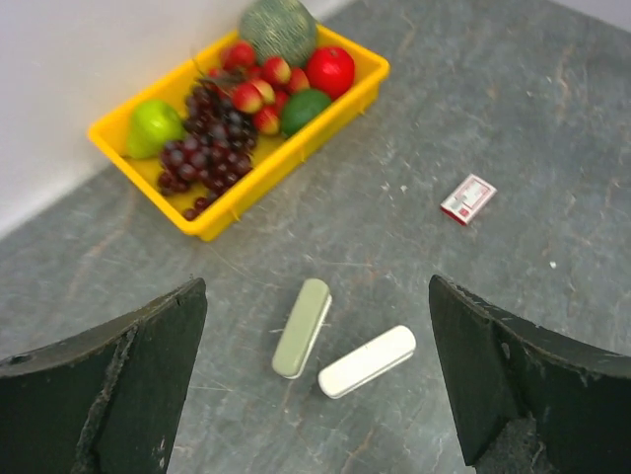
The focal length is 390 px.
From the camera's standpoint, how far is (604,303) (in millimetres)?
432

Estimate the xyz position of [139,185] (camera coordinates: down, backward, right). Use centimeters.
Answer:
(-6.6, -47.8, -22.6)

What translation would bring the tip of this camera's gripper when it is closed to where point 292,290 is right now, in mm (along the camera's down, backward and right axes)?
(44, -317, -33)

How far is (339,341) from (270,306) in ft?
0.298

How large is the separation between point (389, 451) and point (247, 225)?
31.1cm

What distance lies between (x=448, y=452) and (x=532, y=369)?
0.361m

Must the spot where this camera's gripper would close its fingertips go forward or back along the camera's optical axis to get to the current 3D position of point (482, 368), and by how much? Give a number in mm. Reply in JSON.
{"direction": "back", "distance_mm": 49}

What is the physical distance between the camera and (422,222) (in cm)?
49.7

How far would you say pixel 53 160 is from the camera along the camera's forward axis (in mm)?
546

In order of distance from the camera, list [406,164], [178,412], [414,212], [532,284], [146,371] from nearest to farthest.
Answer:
[146,371] → [178,412] → [532,284] → [414,212] → [406,164]

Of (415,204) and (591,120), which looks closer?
(415,204)

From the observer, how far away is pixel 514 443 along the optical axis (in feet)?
0.276

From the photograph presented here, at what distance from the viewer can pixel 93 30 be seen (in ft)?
1.599

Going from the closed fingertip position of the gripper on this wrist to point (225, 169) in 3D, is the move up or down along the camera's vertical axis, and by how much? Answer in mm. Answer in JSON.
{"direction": "up", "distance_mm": 109}

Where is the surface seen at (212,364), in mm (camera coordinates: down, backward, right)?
(142, -431, -122)

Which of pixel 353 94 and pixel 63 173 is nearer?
pixel 353 94

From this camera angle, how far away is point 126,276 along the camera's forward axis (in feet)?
1.610

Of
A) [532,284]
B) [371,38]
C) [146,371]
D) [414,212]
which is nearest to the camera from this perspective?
[146,371]

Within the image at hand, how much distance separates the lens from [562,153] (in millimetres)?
533

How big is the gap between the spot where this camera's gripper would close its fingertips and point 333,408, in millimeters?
298

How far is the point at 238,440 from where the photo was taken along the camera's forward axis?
15.49 inches

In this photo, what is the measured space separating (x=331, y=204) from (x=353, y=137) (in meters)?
0.121

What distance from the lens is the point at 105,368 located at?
0.265 ft

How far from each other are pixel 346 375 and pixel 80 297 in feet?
1.143

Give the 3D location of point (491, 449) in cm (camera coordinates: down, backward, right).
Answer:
(5.3, -9.5, 4.2)

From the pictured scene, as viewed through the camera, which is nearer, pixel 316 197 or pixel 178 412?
pixel 178 412

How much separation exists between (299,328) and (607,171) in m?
0.461
